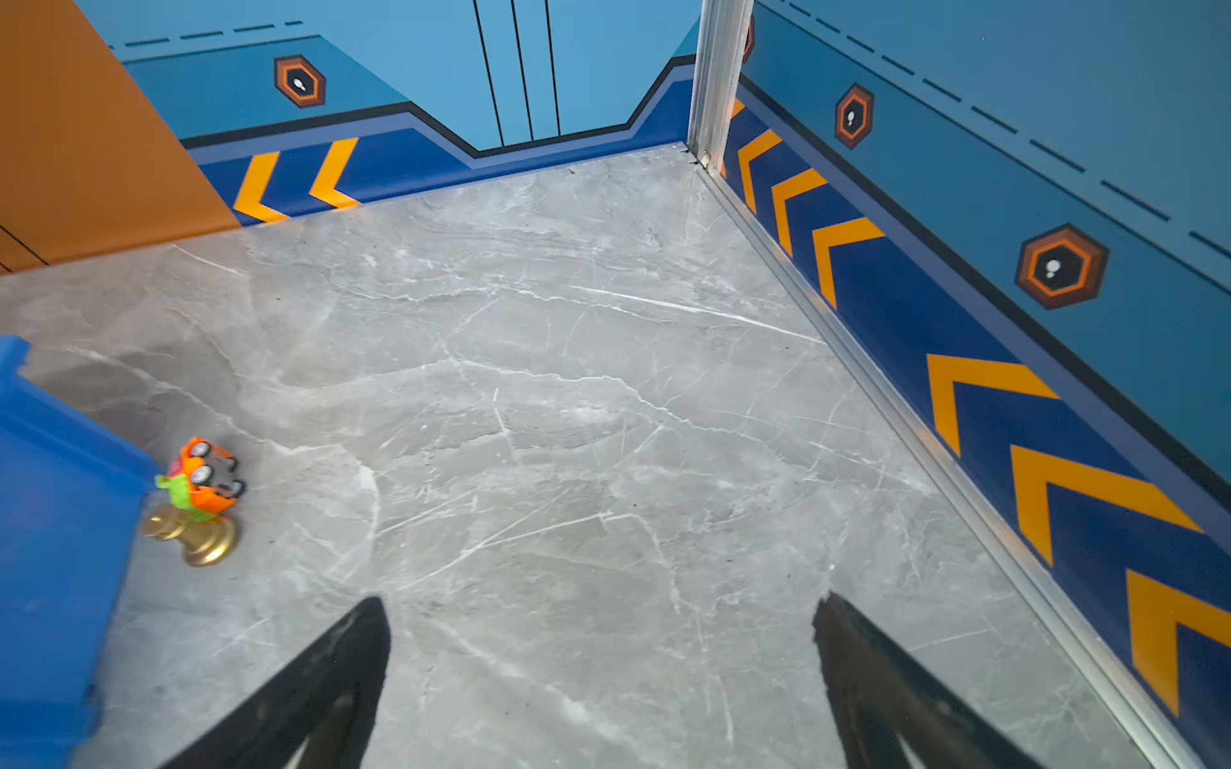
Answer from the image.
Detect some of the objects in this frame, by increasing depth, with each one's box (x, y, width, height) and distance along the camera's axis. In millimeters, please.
brass knob: [140, 504, 97, 62]; 266 mm
orange toy car: [156, 438, 90, 84]; 274 mm

